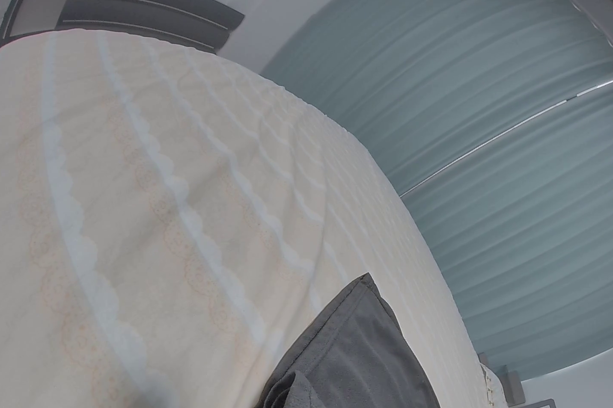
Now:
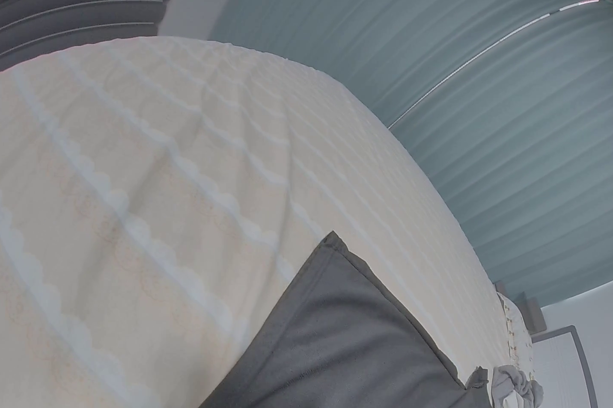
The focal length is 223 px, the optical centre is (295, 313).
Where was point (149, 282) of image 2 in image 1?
[193, 272]
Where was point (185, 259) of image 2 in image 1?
[231, 262]
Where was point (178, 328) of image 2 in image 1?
[213, 325]
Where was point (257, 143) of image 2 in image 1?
[300, 182]
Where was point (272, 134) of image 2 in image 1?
[313, 178]
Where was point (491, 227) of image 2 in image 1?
[481, 300]
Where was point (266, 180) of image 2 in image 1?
[306, 216]
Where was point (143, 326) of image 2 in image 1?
[178, 312]
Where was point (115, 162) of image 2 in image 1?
[180, 154]
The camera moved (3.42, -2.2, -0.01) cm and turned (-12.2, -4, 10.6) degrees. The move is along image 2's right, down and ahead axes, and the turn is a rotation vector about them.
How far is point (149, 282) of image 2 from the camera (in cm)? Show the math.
Match in image 1: (193, 272)
Lens distortion: too large to triangulate
Depth by eye ≈ 13.0 cm
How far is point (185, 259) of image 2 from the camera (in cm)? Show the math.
Match in image 1: (231, 262)
Lens distortion: too large to triangulate
Depth by eye ≈ 14.9 cm
